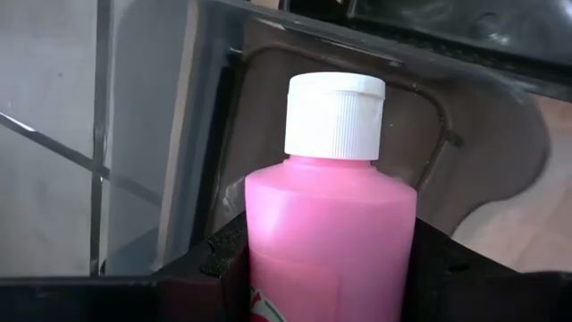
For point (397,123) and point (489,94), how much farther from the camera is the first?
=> 2.1 centimeters
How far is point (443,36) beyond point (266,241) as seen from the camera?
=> 6.0 centimeters
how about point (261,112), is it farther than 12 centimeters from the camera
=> yep
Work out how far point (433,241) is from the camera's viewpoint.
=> 7.3 centimeters
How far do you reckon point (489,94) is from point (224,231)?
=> 13.3 centimeters
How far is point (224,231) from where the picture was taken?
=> 8.0 centimeters
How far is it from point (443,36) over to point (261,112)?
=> 10.5 centimeters
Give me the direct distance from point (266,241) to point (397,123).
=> 11.1 centimeters
